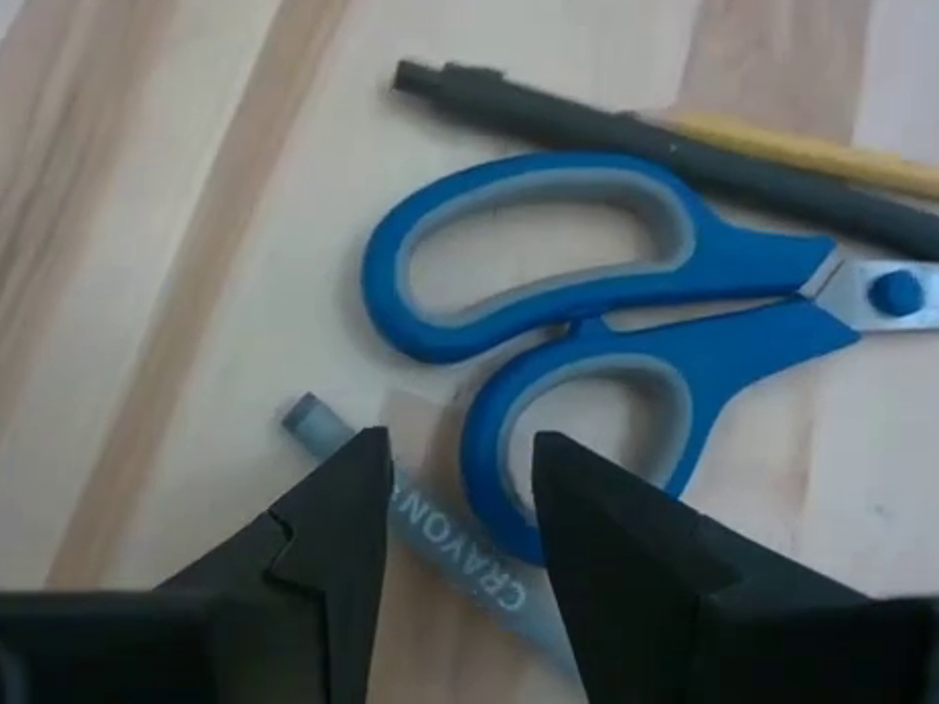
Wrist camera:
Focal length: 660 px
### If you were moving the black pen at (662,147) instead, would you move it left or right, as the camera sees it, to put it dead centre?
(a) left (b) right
a

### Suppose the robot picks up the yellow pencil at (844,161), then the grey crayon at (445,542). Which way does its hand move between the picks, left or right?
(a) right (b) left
b

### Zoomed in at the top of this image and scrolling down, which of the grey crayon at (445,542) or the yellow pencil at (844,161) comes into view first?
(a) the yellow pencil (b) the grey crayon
a

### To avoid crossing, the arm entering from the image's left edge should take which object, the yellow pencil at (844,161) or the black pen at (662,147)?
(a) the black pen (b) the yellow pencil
a

